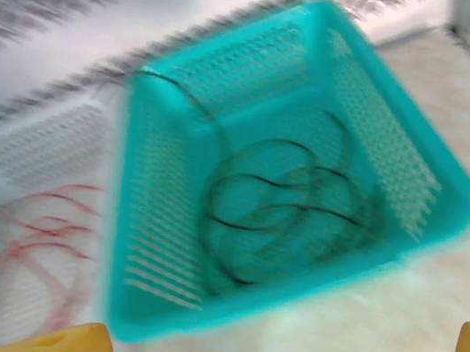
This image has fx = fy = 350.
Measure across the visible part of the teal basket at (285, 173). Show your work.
Real size ≈ 25.4 cm
Edges: (117, 209), (421, 113)
Size in the image = √((421 − 117)² + (209 − 113)²) = 319 px
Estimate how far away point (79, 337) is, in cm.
8.0
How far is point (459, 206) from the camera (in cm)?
21.3
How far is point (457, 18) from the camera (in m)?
0.51
